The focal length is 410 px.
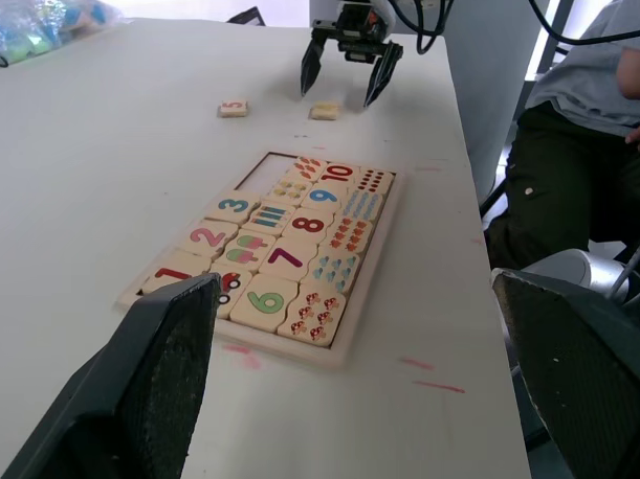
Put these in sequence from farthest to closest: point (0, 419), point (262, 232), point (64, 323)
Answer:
point (262, 232) → point (64, 323) → point (0, 419)

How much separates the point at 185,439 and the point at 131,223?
0.762 feet

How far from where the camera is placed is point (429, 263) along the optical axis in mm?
260

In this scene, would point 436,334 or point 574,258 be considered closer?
point 436,334

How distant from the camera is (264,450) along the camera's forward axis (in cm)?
16.5

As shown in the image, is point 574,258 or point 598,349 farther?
point 574,258

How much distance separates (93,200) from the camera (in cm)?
30.0

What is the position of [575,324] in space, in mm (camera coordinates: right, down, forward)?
(45, 15, 73)

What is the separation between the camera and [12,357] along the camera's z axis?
19.4cm

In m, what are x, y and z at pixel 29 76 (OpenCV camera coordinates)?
(-0.362, -0.203, 0.510)

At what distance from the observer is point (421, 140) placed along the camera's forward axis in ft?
1.299

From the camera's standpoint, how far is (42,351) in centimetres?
19.7

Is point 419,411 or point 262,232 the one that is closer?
point 419,411

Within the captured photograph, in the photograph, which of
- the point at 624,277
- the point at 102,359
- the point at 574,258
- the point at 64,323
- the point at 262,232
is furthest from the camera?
the point at 574,258

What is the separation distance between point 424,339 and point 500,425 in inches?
2.04

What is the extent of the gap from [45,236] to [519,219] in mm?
903

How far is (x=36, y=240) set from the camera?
0.262 meters

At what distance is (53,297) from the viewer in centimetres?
22.5

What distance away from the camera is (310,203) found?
0.299 m

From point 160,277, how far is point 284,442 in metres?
0.118

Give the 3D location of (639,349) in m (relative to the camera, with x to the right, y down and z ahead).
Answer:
(0.050, 0.017, 0.063)

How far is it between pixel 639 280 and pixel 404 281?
0.862ft

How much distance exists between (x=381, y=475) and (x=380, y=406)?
0.029 meters
